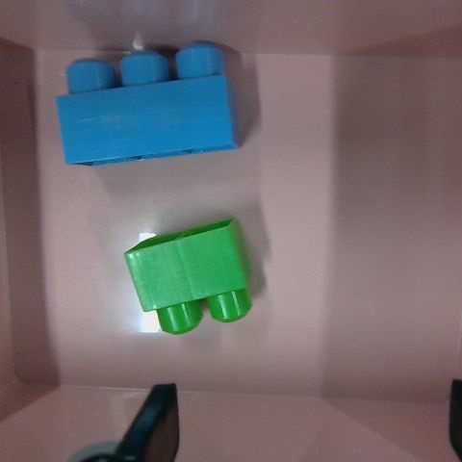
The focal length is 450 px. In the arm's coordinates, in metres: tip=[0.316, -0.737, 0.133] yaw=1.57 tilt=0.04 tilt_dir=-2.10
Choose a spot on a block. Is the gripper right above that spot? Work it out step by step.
Block: at (157, 115)
Where the gripper would land: (304, 301)
Offset right in the picture ≈ -0.079 m
Offset up in the picture ≈ 0.114 m
Picture right, in the arm's axes = (cos(yaw), sin(yaw)) = (cos(1.57), sin(1.57)) = (0.001, 1.000)
Picture up, in the arm's axes = (-sin(yaw), cos(yaw)) = (-1.000, 0.001)
Move = offset right × picture right + offset up × picture up = -0.079 × (0.001, 1.000) + 0.114 × (-1.000, 0.001) = (-0.114, -0.079) m
Target = tip + move = (0.316, -0.737) + (-0.114, -0.079) = (0.202, -0.816) m
Distance to move = √((-0.114)² + (-0.079)²) = 0.139 m
Lined up (within 0.02 m)? 0.139 ≥ 0.02, so no
